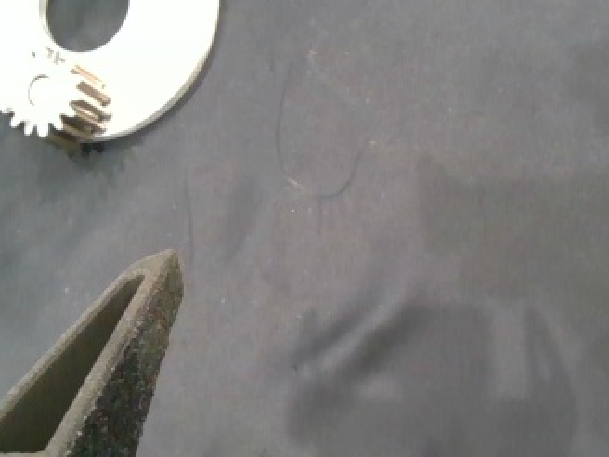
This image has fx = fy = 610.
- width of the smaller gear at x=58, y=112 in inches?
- The smaller gear at x=58, y=112 is roughly 1.8 in across.
